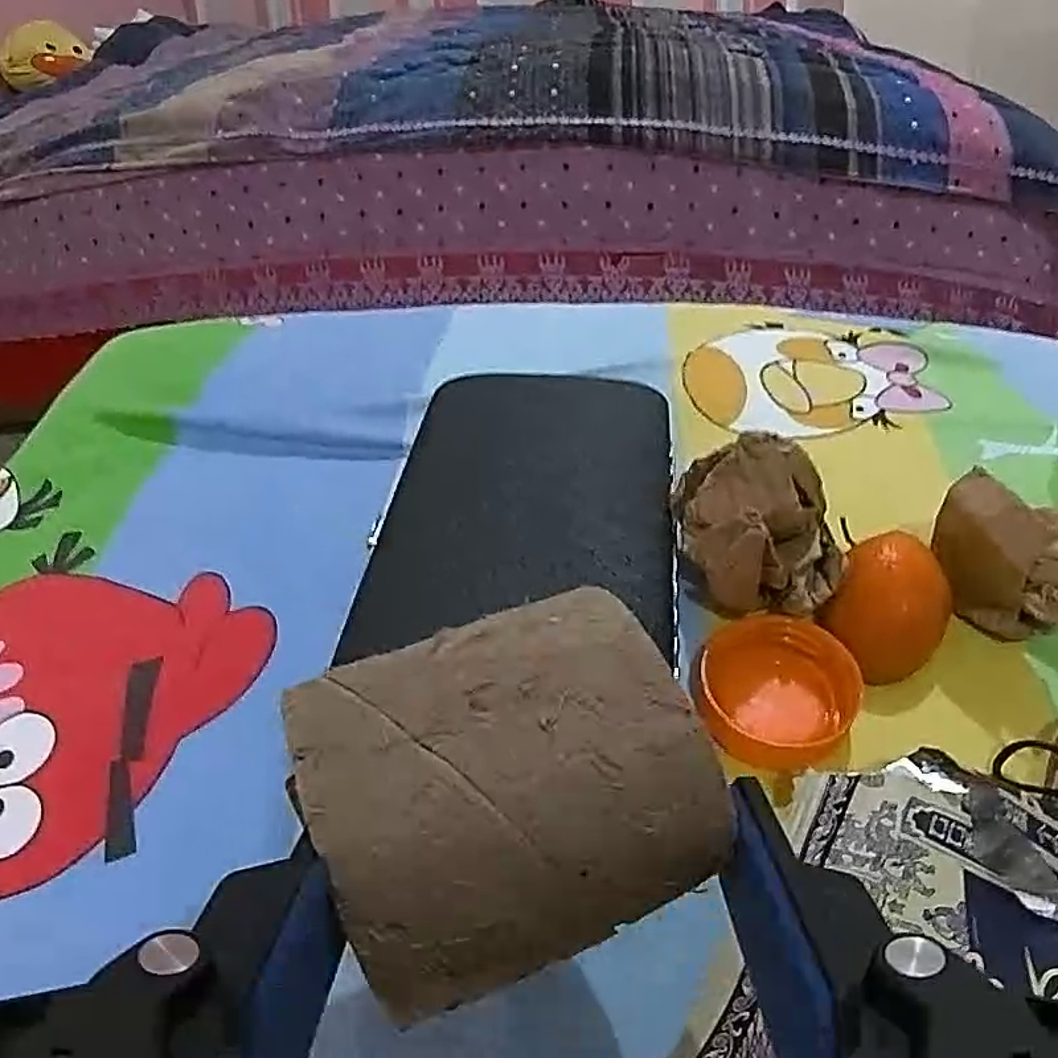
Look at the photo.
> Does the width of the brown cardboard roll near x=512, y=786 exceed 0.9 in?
Yes.
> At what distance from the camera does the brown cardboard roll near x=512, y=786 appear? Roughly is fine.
10 cm.
